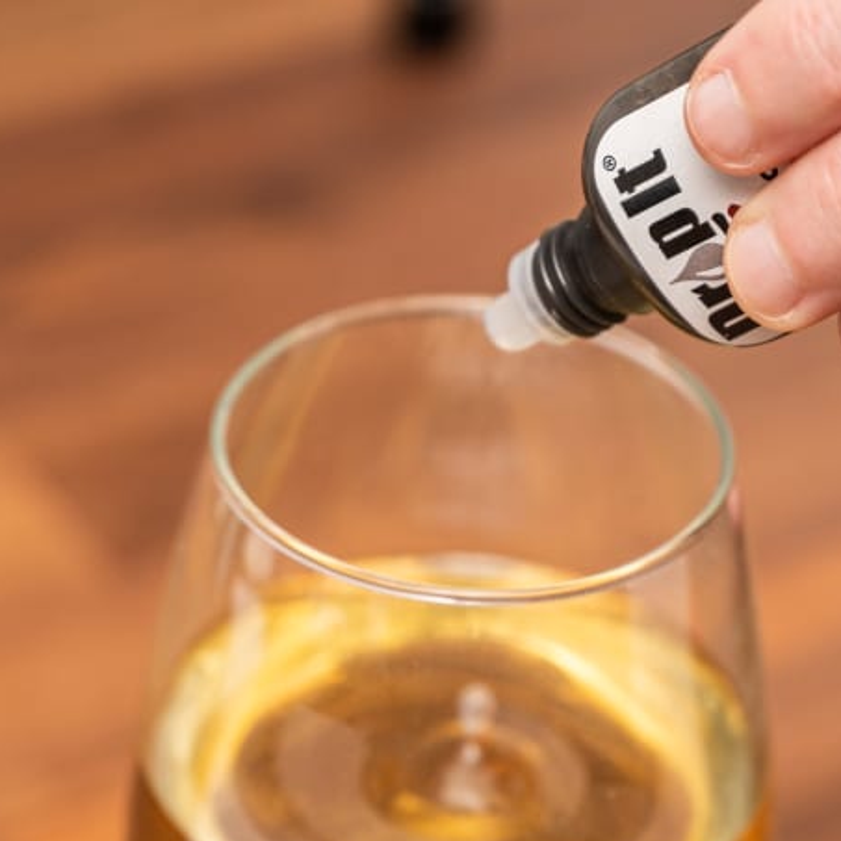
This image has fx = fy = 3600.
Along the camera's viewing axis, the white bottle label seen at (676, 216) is 423 mm out.
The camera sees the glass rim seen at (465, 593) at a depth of 403 mm.
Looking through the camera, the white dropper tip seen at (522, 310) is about 447 mm away.
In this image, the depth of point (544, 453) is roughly 475 mm.
